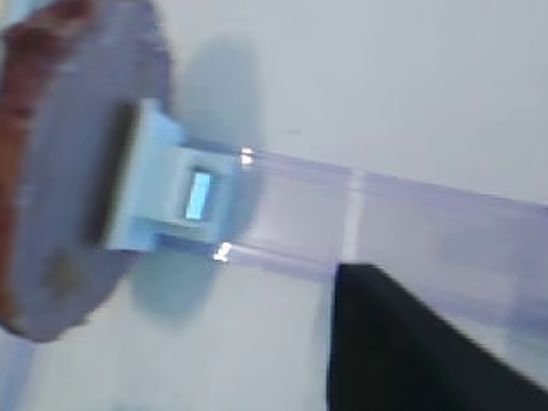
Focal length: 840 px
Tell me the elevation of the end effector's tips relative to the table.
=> Approx. 5.0 inches
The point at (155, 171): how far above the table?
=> Approx. 1.8 inches
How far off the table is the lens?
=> Approx. 9.6 inches
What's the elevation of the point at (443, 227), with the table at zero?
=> Approx. 0.0 inches
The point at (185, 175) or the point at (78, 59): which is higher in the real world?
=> The point at (78, 59)
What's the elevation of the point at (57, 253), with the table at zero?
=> Approx. 3.0 inches
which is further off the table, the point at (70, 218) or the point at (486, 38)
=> The point at (70, 218)
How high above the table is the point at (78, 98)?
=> Approx. 3.4 inches
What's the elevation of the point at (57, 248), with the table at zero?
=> Approx. 3.0 inches
